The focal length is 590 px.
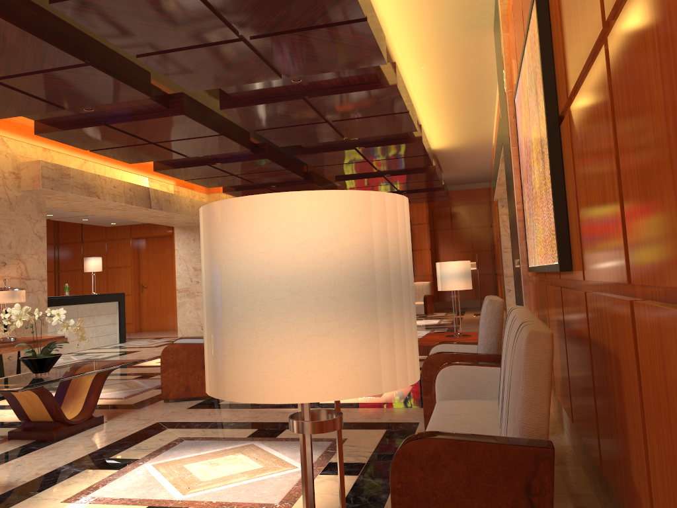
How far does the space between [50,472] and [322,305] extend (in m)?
3.89

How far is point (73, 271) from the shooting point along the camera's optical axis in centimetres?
1697

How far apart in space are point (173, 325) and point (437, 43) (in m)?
11.8

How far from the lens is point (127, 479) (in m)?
3.62

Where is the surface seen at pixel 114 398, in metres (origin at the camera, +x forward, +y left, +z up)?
(6.42, 2.45, -1.84)

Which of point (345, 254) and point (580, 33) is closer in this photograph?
point (345, 254)

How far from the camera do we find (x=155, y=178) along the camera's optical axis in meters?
12.3

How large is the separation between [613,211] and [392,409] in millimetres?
3636

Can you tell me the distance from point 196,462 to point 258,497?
0.86 meters

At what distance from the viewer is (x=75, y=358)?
10.7 meters

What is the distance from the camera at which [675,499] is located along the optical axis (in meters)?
1.46

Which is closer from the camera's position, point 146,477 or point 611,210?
point 611,210

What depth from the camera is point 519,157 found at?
4796 millimetres

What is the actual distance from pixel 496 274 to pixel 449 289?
1382cm

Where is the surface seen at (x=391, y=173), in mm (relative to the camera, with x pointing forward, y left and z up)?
(12414, -1128, 1206)

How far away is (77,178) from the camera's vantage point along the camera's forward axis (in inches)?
369

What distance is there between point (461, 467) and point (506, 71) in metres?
4.88

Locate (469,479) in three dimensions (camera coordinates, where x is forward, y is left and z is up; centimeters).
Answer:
(199, -44, -84)

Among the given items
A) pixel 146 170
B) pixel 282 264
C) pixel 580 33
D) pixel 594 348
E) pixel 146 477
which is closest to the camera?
pixel 282 264

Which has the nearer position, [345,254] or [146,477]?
[345,254]

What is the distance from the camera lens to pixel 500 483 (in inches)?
77.2

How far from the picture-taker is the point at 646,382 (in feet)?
5.40

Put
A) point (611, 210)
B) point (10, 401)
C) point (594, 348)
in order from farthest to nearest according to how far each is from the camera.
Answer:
point (10, 401) → point (594, 348) → point (611, 210)
